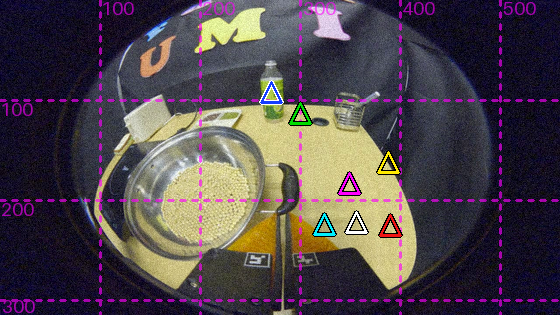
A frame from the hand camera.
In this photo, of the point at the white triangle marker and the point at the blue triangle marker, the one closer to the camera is the point at the white triangle marker.
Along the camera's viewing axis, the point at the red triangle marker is 15.5 cm out.
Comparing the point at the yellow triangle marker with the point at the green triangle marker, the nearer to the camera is the point at the green triangle marker.
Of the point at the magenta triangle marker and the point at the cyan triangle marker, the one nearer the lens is the point at the cyan triangle marker.
